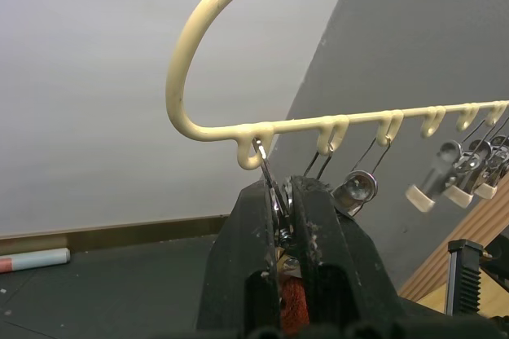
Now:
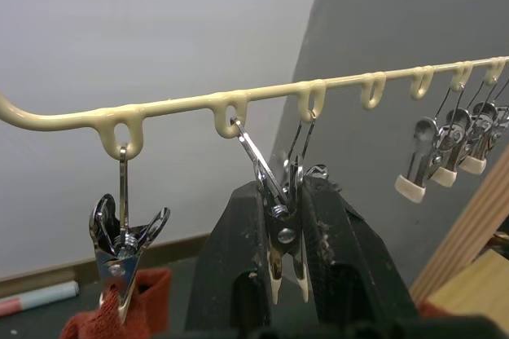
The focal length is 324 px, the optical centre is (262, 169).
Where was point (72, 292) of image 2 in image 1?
[64, 259]
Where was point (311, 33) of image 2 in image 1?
[329, 33]
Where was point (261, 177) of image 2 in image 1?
moved
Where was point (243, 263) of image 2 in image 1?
on the gripper
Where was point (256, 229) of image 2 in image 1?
on the gripper
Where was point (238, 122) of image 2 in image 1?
moved
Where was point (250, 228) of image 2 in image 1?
on the gripper
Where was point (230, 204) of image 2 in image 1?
on the gripper
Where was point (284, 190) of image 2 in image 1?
on the gripper
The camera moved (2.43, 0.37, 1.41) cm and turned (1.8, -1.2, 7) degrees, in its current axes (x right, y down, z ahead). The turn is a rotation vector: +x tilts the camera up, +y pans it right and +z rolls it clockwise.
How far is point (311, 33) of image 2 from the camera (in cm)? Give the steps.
Same point in image 1: (329, 33)
Lens distortion: small
With the camera's turn undone = (329, 33) rotated by (-1.8, 1.2, -7) degrees = (319, 37)
Disparity in x = 319 − 311 = 8 px, too small to triangulate
Estimated depth ≈ 92.2 cm
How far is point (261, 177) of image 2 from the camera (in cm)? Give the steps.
Same point in image 1: it moved, so can't triangulate
Estimated depth ≈ 9.9 cm
